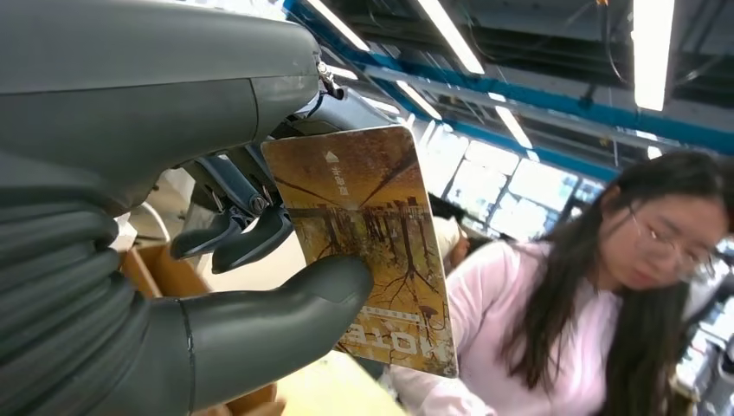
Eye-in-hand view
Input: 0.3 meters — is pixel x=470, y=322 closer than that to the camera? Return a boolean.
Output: False
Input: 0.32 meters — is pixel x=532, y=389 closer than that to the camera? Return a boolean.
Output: False
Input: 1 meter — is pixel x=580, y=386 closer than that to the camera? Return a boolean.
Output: True
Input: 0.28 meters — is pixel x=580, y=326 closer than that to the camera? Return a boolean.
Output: False
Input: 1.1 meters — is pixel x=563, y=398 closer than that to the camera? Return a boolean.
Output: True
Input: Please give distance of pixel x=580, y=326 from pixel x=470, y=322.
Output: 17.8 centimeters
